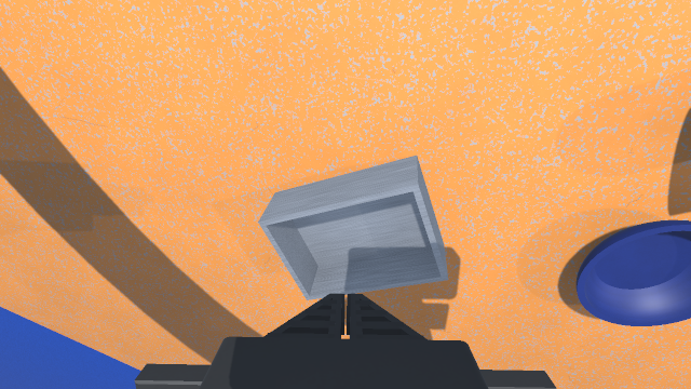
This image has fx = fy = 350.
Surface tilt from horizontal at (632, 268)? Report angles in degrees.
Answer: 0
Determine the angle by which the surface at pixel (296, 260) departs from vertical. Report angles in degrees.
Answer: 0
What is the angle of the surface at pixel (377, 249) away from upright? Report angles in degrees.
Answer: 89
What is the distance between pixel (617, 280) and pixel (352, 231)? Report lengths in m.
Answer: 0.182
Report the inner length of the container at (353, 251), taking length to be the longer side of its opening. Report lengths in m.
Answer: 0.094
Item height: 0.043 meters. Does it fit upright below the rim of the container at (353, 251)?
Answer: No
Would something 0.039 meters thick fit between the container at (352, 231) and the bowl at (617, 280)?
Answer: Yes
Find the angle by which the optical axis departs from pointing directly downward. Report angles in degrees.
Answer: 35
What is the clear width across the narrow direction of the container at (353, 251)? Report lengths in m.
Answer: 0.066
